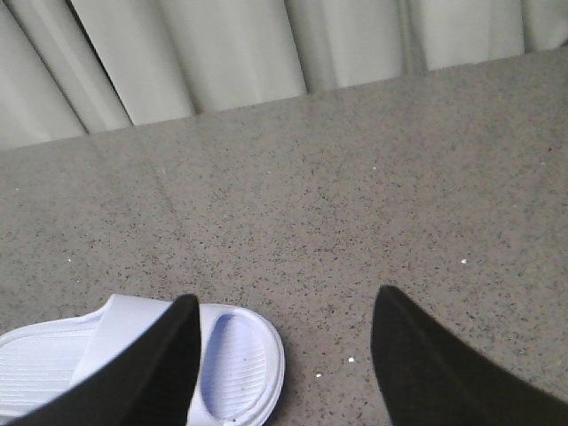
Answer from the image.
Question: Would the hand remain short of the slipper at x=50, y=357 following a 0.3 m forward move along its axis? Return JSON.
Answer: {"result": false}

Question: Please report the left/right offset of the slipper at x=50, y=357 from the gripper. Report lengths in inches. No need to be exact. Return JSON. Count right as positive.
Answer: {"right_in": -7}

